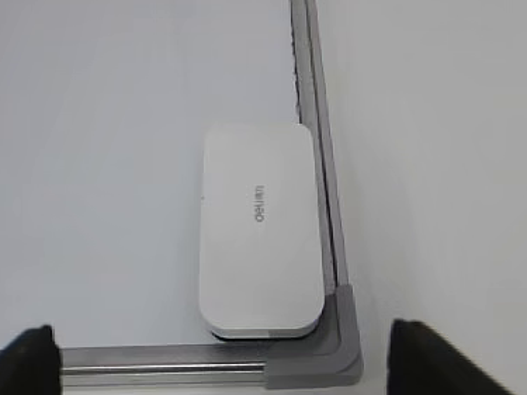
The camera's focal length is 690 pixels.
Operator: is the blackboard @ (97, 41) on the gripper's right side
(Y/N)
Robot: N
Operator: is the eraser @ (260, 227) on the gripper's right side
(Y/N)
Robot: Y
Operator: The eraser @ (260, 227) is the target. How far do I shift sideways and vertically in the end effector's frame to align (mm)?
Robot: Shift 25 mm to the right and 73 mm down.
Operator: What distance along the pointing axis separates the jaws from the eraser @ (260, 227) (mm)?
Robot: It's 221 mm.
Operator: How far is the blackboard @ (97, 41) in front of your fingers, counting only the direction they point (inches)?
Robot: 15.6 in in the pointing direction.
